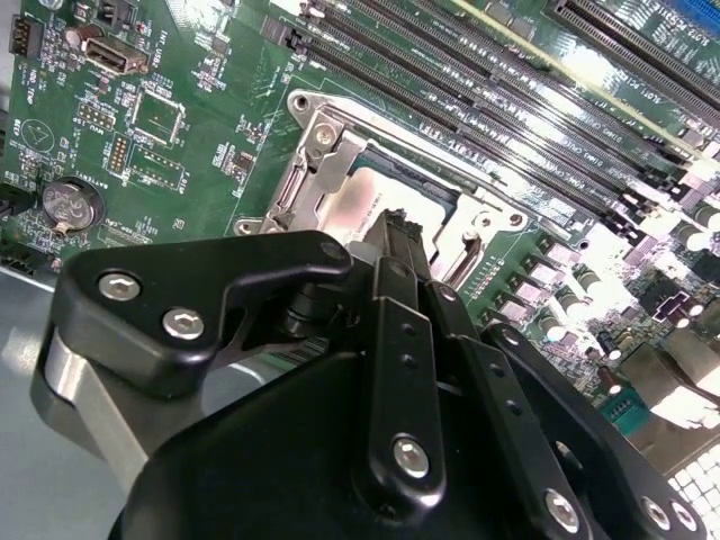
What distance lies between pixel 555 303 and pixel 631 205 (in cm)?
5.2

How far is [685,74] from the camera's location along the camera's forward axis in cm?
14.6

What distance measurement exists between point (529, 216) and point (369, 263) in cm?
8.1

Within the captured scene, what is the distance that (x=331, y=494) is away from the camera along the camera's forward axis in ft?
0.205

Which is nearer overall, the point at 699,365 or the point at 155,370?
the point at 155,370

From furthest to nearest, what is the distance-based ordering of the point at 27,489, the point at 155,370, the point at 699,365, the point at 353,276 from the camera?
the point at 27,489 → the point at 699,365 → the point at 353,276 → the point at 155,370

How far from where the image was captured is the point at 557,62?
0.148 m

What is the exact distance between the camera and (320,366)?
85 millimetres

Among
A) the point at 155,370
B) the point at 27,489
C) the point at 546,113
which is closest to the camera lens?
the point at 155,370

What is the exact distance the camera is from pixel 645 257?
0.184m

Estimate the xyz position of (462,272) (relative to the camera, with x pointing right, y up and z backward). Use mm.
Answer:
(43, -3, -183)

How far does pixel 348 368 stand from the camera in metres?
0.087

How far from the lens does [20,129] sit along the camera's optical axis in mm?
168

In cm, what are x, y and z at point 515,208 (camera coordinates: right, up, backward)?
(6.1, 2.3, -17.4)

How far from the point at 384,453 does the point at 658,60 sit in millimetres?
156

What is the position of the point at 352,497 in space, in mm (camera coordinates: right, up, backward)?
(-1, -33, -63)

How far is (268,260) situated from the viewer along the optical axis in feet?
0.329

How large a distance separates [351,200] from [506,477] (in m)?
0.116

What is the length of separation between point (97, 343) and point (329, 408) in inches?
1.53

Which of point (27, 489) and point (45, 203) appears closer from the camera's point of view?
point (45, 203)

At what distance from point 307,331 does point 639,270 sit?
15.2cm

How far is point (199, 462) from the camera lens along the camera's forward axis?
0.058 meters

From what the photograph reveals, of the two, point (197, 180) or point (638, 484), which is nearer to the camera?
point (638, 484)
